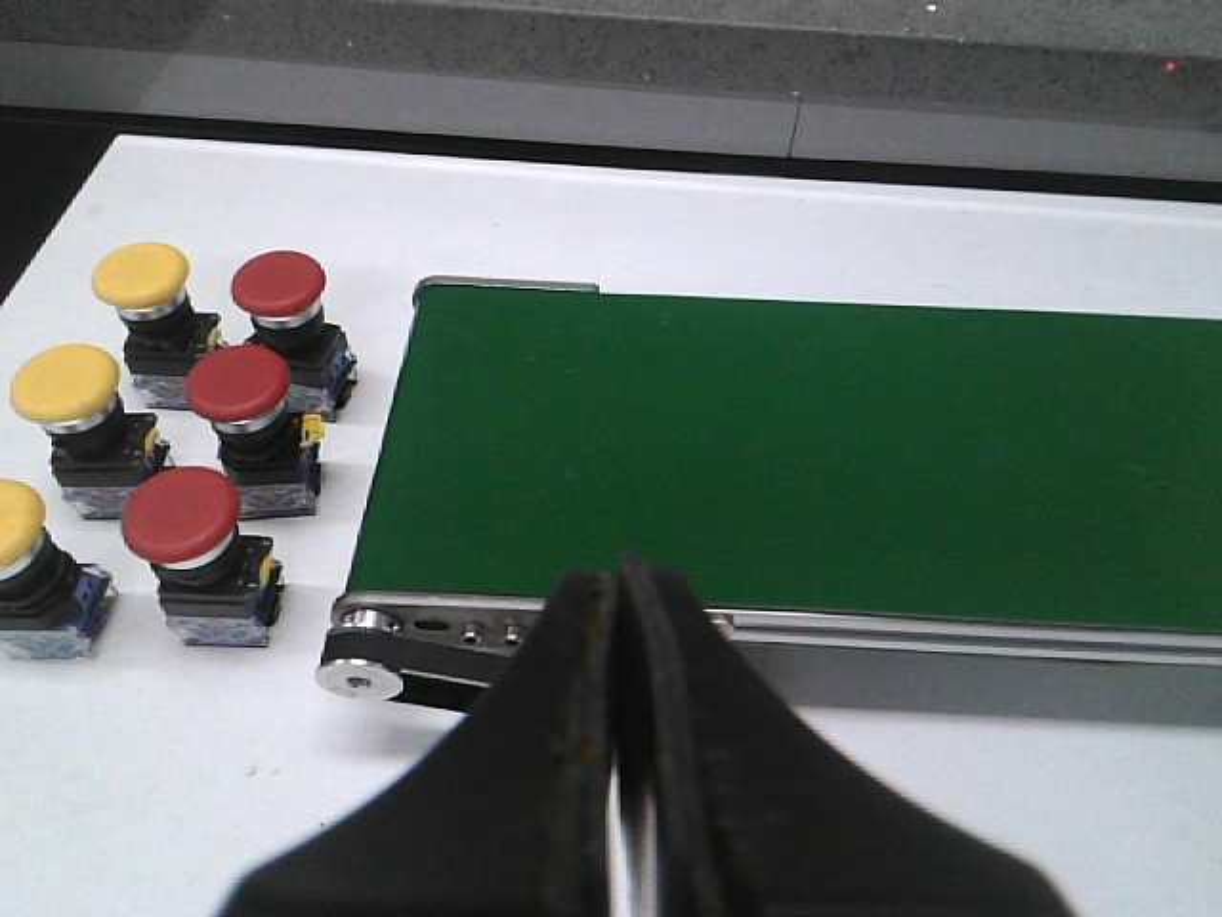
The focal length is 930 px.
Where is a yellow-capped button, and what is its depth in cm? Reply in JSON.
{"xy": [23, 511], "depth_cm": 31.6}
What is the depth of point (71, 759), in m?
0.336
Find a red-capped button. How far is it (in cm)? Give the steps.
Position in the image: (180, 514)
Endpoints: (125, 514), (237, 514)
Size in pixels = 237 - 125 = 112 px
True size: about 3.6 cm
Depth = focal length * true size / size in pixels = 930 * 3.6 / 112 = 29.9 cm
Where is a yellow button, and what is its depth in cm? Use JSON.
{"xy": [142, 276], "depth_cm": 39.0}
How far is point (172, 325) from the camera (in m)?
0.406
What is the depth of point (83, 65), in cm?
55.3
